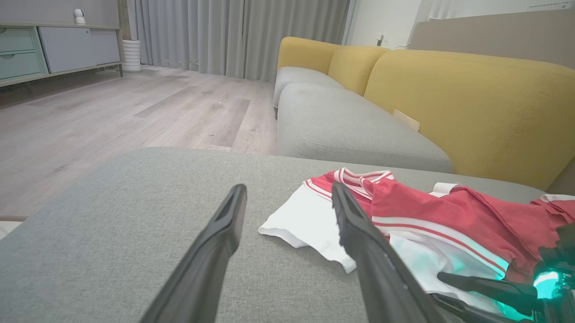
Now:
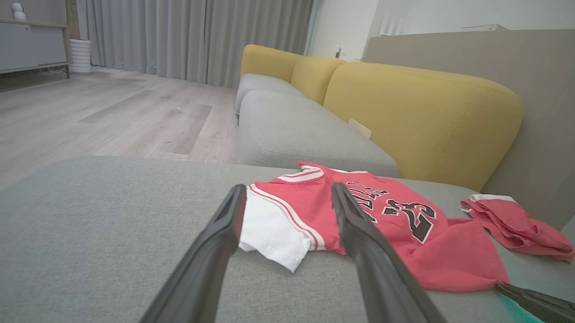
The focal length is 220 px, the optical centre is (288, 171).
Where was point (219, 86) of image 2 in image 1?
[256, 80]
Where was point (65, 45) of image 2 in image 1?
[119, 45]
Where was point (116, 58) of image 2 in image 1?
[162, 56]
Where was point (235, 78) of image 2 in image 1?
[272, 71]
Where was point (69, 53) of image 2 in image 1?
[122, 53]
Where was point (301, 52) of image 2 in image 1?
[339, 41]
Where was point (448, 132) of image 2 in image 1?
[512, 124]
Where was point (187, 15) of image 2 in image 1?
[226, 11]
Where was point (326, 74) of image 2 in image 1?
[368, 64]
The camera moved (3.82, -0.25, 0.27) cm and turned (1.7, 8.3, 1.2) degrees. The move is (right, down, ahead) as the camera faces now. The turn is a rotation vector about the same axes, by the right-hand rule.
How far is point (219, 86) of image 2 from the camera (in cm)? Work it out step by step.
Same point in image 1: (256, 80)
Lens distortion: small
With the camera's turn undone = (256, 80) rotated by (-1.7, -8.3, -1.2) degrees = (221, 86)
Parallax in x = 221 − 219 = 2 px, too small to triangulate
Estimated depth ≈ 335.3 cm
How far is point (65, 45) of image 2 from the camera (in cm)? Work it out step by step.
Same point in image 1: (119, 45)
Lens distortion: too large to triangulate
Estimated depth ≈ 203.0 cm
